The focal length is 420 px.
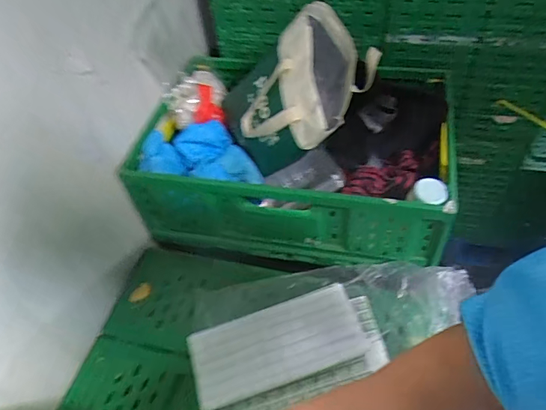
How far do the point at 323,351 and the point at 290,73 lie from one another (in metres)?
0.464

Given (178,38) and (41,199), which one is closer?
(41,199)

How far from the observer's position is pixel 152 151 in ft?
2.733

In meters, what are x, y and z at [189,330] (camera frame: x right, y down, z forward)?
(-0.147, 0.224, 0.749)

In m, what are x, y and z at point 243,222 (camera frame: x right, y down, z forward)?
(-0.056, 0.035, 0.800)

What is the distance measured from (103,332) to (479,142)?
96.2 cm

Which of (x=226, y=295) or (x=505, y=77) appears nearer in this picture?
(x=226, y=295)

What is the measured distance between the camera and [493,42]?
35.11 inches

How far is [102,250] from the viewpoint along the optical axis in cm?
78.2

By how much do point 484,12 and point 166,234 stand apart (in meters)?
0.813

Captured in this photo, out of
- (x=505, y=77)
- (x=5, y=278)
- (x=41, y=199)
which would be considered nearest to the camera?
(x=5, y=278)

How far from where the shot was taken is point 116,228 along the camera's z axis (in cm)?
80.2

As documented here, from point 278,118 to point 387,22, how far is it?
39.8cm

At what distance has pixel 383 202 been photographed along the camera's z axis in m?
0.668

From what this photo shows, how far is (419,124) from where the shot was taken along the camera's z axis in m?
0.885

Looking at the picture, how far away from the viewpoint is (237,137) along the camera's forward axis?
83.0cm

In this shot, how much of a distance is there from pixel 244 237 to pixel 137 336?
10.34 inches

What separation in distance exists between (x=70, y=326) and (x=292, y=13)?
795 millimetres

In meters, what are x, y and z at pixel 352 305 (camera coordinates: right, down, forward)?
(0.141, 0.178, 0.736)

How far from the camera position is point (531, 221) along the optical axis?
1.227 meters

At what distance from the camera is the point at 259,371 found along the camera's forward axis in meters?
0.672

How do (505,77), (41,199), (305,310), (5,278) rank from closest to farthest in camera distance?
(5,278) → (41,199) → (305,310) → (505,77)
